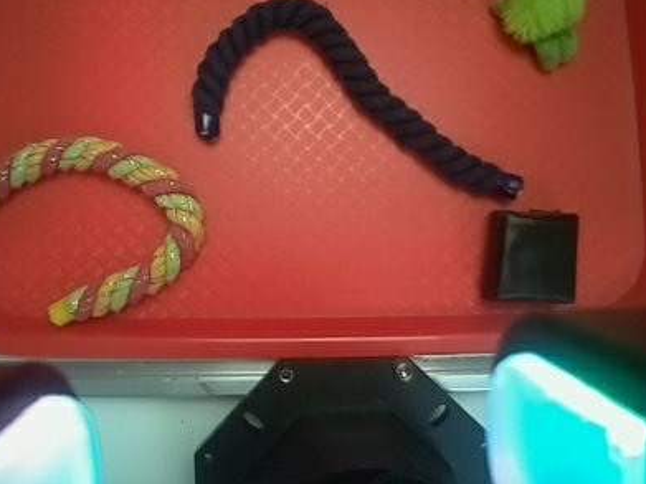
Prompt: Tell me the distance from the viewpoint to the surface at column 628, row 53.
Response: 30.8 centimetres

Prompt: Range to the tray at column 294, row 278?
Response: 29.6 centimetres

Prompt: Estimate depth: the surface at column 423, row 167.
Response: 30.0 centimetres

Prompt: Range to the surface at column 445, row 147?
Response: 28.6 centimetres

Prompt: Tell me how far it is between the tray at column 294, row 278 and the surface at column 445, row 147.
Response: 10.6 centimetres

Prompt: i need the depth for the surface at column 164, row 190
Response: 27.6 centimetres

